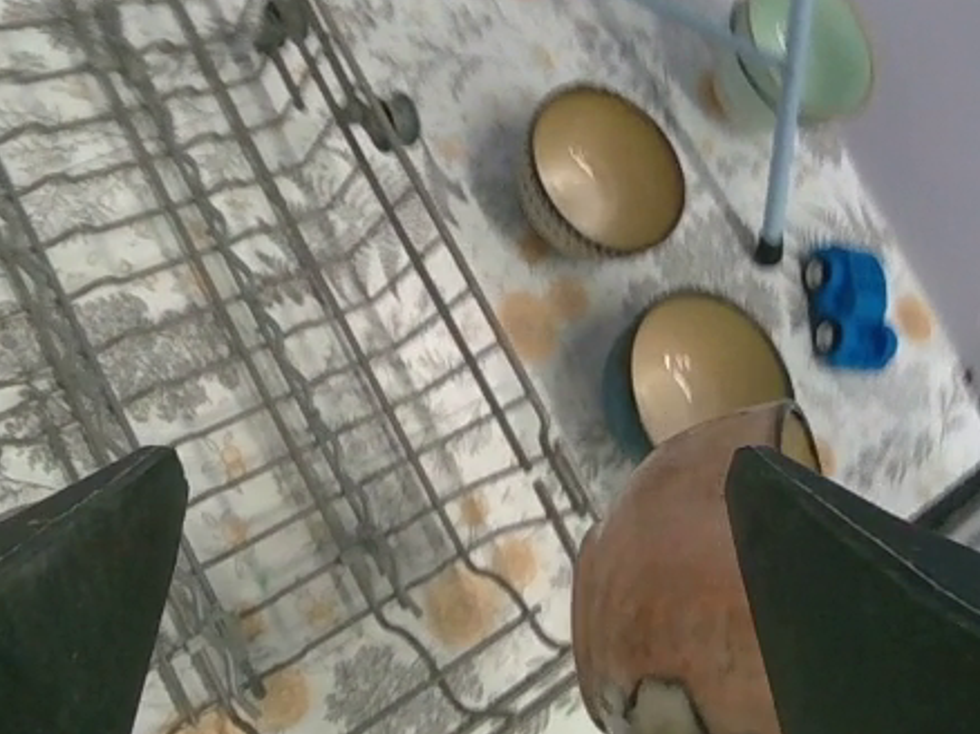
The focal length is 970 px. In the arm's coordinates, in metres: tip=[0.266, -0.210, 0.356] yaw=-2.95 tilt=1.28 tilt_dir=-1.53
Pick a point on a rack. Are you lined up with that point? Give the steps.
Rack: at (104, 251)
Going straight down, the gripper lands at: (119, 623)
Error right in the image ≈ -0.031 m
Error up in the image ≈ 0.178 m
Image right, in the arm's axes = (cos(yaw), sin(yaw)) = (cos(-2.95), sin(-2.95)) = (-0.982, -0.190)
Image up, in the arm's axes = (-sin(yaw), cos(yaw)) = (0.190, -0.982)
Move = error right × image right + error up × image up = -0.031 × (-0.982, -0.190) + 0.178 × (0.190, -0.982) = (0.064, -0.169) m
New position = tip + move = (0.266, -0.210) + (0.064, -0.169) = (0.330, -0.379) m
Distance to move = √(0.064² + (-0.169)²) = 0.181 m
Lined up (within 0.02 m)? 0.181 ≥ 0.02, so no
